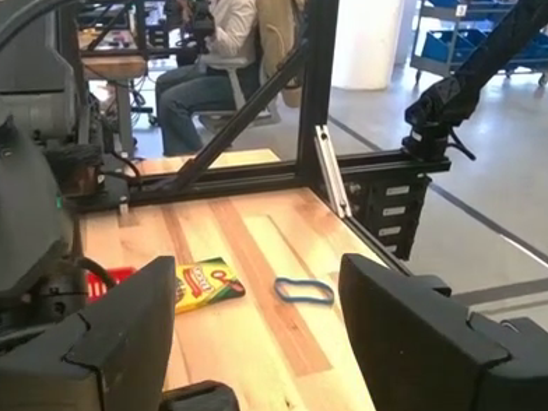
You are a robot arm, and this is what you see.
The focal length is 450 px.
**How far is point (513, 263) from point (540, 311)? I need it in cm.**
32.0 centimetres

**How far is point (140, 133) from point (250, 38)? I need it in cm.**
136.2 centimetres

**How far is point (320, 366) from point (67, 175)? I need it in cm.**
30.7 centimetres

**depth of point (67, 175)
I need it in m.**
0.218 metres

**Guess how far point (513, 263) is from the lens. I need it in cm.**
215.5 centimetres

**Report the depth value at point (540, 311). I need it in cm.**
187.5 centimetres

